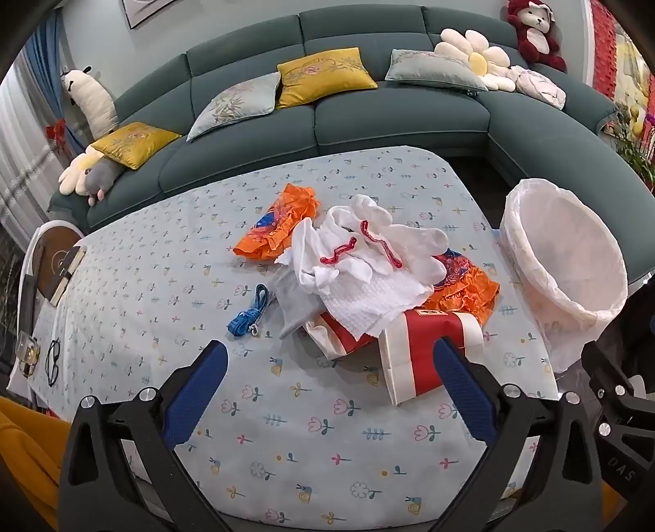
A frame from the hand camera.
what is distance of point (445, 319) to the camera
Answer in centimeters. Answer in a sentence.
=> I'd estimate 18.7 centimetres.
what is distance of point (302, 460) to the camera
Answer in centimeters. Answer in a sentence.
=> I'd estimate 17.8 centimetres.
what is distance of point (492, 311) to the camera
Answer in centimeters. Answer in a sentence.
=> I'd estimate 22.9 centimetres.
